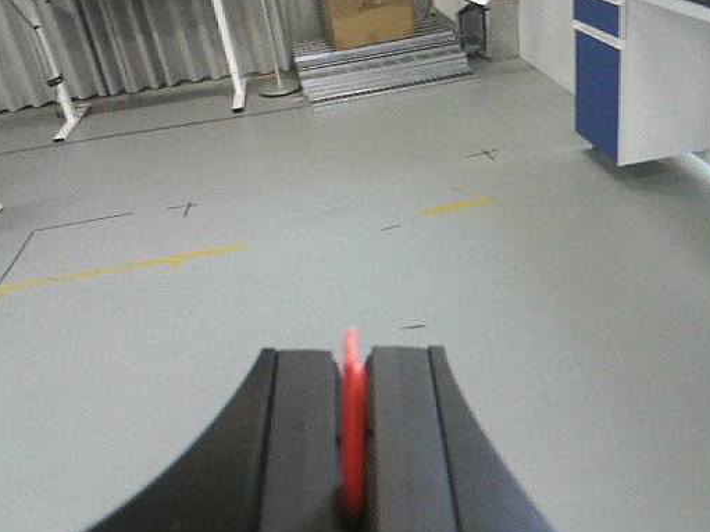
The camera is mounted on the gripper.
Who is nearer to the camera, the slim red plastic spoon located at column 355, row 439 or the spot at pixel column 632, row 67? The slim red plastic spoon located at column 355, row 439 sits closer.
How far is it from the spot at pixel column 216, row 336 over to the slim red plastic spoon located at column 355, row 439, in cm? Around 193.4 cm.
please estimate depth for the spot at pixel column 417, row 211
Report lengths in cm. I'd say 245.0 cm.
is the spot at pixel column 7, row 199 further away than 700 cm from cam No.
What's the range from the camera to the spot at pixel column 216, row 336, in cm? 197.8 cm or so.
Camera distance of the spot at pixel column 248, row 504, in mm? Approximately 79 mm.
